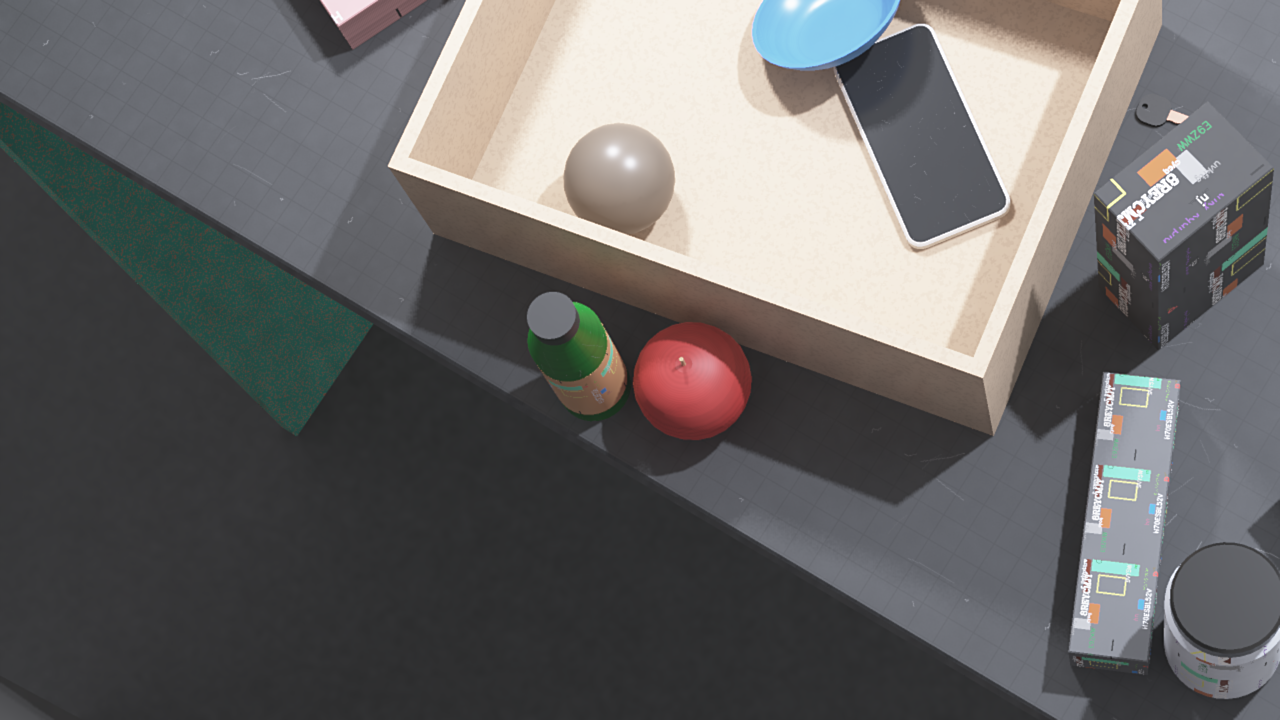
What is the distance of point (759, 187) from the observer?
1848 millimetres

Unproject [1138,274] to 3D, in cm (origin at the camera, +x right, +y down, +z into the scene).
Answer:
(29.8, -5.1, 167.9)

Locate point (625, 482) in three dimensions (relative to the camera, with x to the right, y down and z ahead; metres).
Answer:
(-0.014, 0.120, 2.757)

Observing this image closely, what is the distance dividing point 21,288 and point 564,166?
1.22m

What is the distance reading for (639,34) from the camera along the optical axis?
74.73 inches

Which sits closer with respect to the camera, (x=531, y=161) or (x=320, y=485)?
(x=531, y=161)

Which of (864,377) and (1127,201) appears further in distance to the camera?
(864,377)

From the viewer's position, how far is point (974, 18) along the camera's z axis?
73.22 inches

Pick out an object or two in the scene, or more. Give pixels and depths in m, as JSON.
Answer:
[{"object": "bowl", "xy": [819, 30], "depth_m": 1.865}, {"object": "jar", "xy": [1223, 620], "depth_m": 1.588}]

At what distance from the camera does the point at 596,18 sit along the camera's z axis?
1907 millimetres

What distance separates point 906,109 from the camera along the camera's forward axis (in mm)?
1839

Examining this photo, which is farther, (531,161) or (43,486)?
(43,486)

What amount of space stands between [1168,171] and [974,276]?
20.2 centimetres

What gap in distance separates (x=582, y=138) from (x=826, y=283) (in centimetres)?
18.4

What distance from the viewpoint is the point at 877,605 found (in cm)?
175.0

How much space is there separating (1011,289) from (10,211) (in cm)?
157.3

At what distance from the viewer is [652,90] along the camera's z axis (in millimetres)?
1883

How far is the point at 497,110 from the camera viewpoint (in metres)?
1.89
